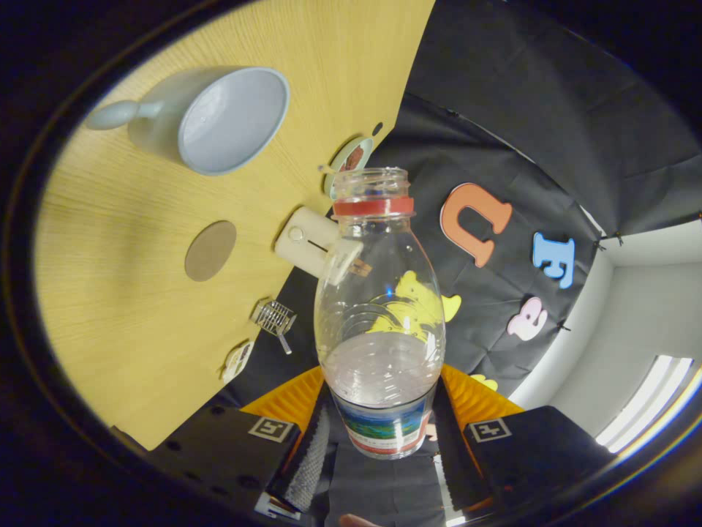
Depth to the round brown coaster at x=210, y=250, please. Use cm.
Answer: 36.3 centimeters
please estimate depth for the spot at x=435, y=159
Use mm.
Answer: 840 millimeters
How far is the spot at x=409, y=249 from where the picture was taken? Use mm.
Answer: 91 millimeters
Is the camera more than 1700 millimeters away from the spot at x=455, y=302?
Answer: No
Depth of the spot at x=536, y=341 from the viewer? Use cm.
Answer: 96.0 centimeters
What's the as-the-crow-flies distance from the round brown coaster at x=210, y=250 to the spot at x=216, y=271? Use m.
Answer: 0.077 meters
